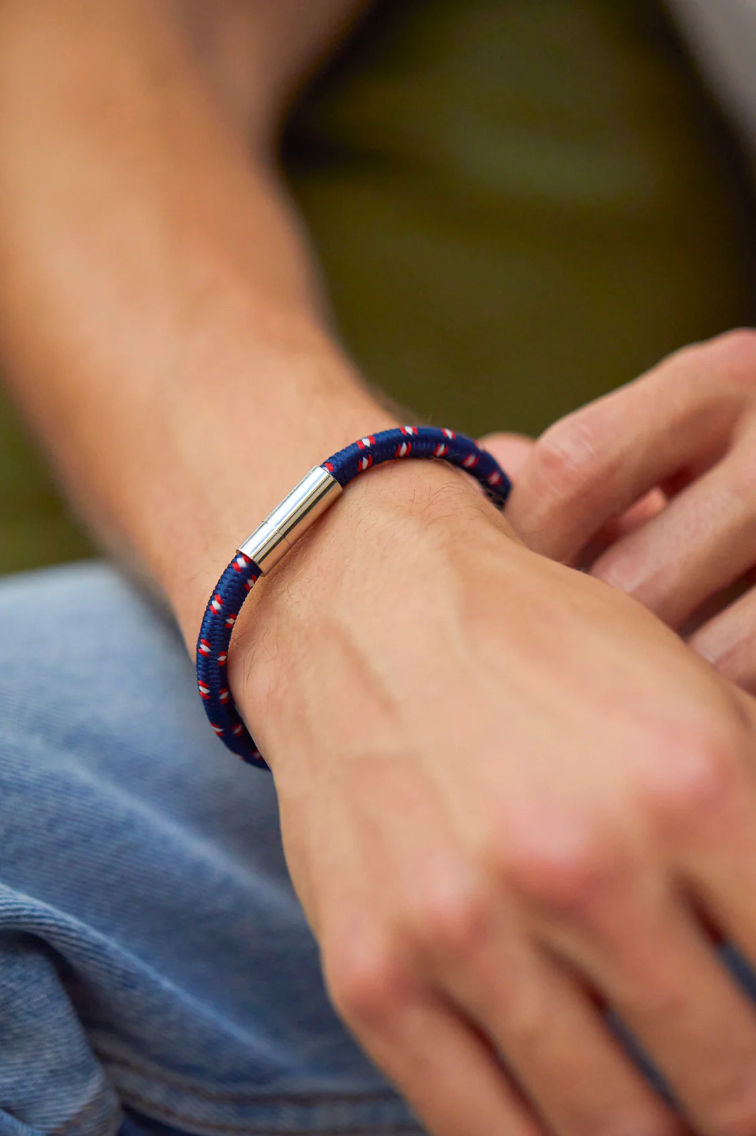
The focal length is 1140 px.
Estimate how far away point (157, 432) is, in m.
0.244
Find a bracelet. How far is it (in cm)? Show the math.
Position in the image: (285, 538)
Edges: (196, 678), (428, 426)
Size in the image = sqrt((428 - 196)^2 + (678 - 426)^2) = 343 px
Real size ≈ 5.9 cm
Distance = focal length * real size / size in the image = 1140 * 5.9 / 343 = 19.6 cm
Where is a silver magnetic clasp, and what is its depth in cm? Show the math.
Position in the image: (291, 518)
Edges: (252, 559), (332, 475)
Size in the image = sqrt((332 - 252)^2 + (559 - 475)^2) = 116 px
Real size ≈ 2.0 cm
Distance = focal length * real size / size in the image = 1140 * 2.0 / 116 = 19.7 cm
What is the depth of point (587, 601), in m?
0.175
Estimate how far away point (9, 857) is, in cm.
20.7
